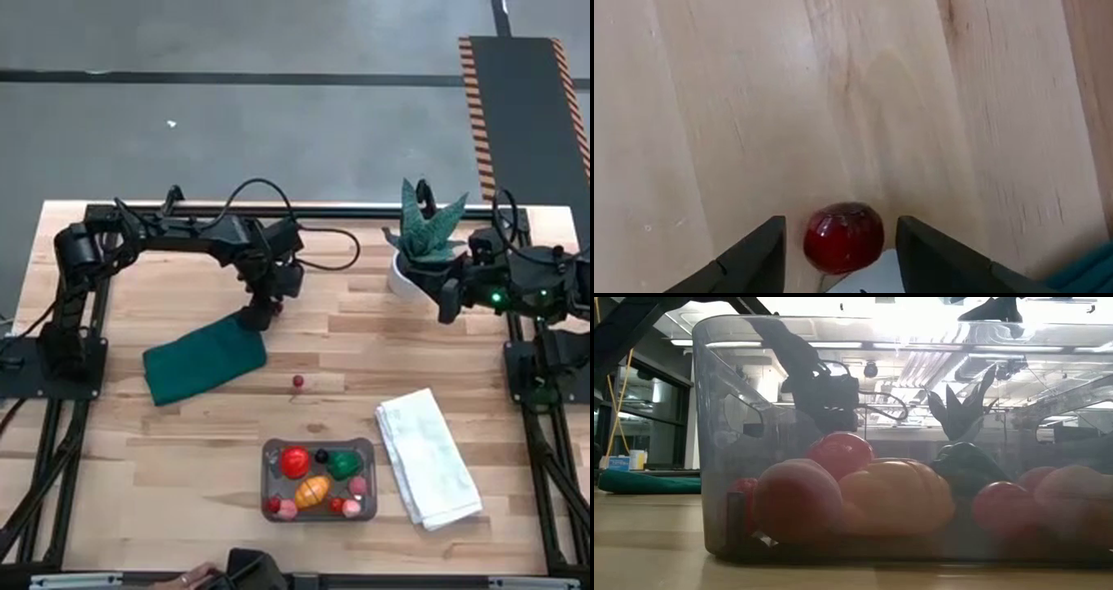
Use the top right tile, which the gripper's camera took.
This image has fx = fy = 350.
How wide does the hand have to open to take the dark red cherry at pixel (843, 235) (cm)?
About 2.4 centimetres
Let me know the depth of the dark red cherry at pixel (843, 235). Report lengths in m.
About 0.099 metres
